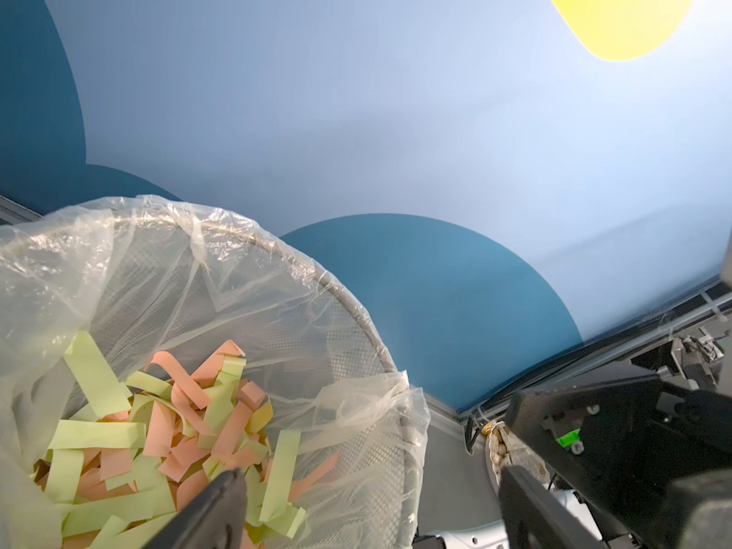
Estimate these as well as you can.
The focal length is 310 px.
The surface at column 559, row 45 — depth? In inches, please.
11.1 in or so.
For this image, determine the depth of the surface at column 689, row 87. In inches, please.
It's 11.5 in away.
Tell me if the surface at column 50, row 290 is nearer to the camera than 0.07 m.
nope
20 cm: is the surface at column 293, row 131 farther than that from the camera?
yep
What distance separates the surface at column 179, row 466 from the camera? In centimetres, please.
Approximately 25.3 cm.
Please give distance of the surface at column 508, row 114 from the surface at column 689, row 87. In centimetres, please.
Estimated: 16.4 cm.
